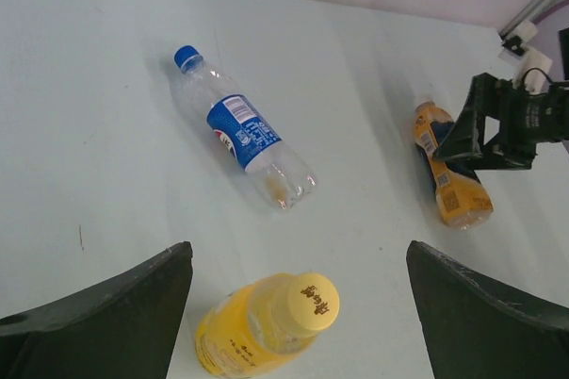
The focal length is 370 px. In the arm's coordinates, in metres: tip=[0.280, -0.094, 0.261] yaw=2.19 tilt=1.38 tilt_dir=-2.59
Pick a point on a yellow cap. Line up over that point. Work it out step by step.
Yellow cap: pixel (307, 303)
Spot straight below the gripper: (258, 290)
Gap right in the picture ≈ 0.017 m
Gap up in the picture ≈ -0.013 m
Picture right, in the arm's axes = (cos(yaw), sin(yaw)) = (cos(2.19), sin(2.19)) = (-0.580, 0.814)
Picture up, in the arm's axes = (-sin(yaw), cos(yaw)) = (-0.814, -0.580)
Move = gap right * picture right + gap up * picture up = 0.017 * (-0.580, 0.814) + (-0.013) * (-0.814, -0.580) = (0.001, 0.021) m
New position = tip + move = (0.280, -0.094) + (0.001, 0.021) = (0.281, -0.073) m
Distance to move = sqrt(0.001^2 + 0.021^2) = 0.021 m
Lined up before moving (within 0.02 m)? 0.021 >= 0.02, so no
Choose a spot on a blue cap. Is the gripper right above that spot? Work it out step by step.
Blue cap: pixel (186, 51)
Spot straight below the gripper: (258, 290)
Gap right in the picture ≈ -0.076 m
Gap up in the picture ≈ 0.317 m
Picture right, in the arm's axes = (cos(yaw), sin(yaw)) = (cos(2.19), sin(2.19)) = (-0.580, 0.814)
Picture up, in the arm's axes = (-sin(yaw), cos(yaw)) = (-0.814, -0.580)
Move = gap right * picture right + gap up * picture up = -0.076 * (-0.580, 0.814) + 0.317 * (-0.814, -0.580) = (-0.214, -0.246) m
New position = tip + move = (0.280, -0.094) + (-0.214, -0.246) = (0.066, -0.340) m
Distance to move = sqrt((-0.214)^2 + (-0.246)^2) = 0.326 m
Lined up (within 0.02 m)? 0.326 >= 0.02, so no
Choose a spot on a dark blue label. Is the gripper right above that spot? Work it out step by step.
Dark blue label: pixel (235, 119)
Spot straight below the gripper: (258, 290)
Gap right in the picture ≈ -0.010 m
Gap up in the picture ≈ 0.222 m
Picture right, in the arm's axes = (cos(yaw), sin(yaw)) = (cos(2.19), sin(2.19)) = (-0.580, 0.814)
Picture up, in the arm's axes = (-sin(yaw), cos(yaw)) = (-0.814, -0.580)
Move = gap right * picture right + gap up * picture up = -0.010 * (-0.580, 0.814) + 0.222 * (-0.814, -0.580) = (-0.175, -0.137) m
New position = tip + move = (0.280, -0.094) + (-0.175, -0.137) = (0.105, -0.231) m
Distance to move = sqrt((-0.175)^2 + (-0.137)^2) = 0.222 m
Lined up (within 0.02 m)? 0.222 >= 0.02, so no
